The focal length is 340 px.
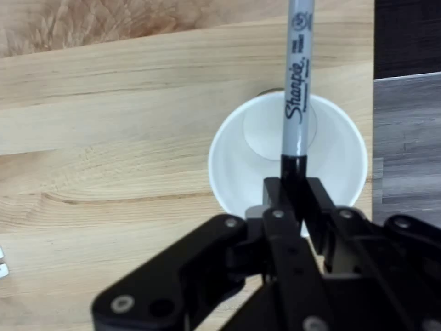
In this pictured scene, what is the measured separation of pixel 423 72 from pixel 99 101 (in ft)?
3.518

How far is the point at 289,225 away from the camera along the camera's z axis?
0.119 meters

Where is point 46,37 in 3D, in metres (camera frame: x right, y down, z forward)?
(-0.143, -0.106, 0.284)

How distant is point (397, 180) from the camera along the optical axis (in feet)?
3.864

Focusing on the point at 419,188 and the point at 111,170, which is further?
the point at 419,188

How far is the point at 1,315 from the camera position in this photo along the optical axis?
1.352ft

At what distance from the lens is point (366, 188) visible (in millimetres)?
298

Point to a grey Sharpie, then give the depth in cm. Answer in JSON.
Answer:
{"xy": [297, 83], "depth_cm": 15.3}

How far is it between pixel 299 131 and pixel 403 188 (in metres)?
1.205

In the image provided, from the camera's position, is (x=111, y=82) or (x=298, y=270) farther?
(x=111, y=82)

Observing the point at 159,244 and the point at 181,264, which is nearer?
the point at 181,264

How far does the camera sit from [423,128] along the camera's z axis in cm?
110.1

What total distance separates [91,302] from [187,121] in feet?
0.805

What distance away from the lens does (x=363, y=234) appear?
11.0cm

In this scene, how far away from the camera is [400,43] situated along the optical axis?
1015 millimetres

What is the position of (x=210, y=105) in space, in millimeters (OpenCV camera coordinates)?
(-9, -51, 289)

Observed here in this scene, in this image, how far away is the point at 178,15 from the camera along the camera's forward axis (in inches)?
10.47

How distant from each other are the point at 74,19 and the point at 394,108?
1067 millimetres
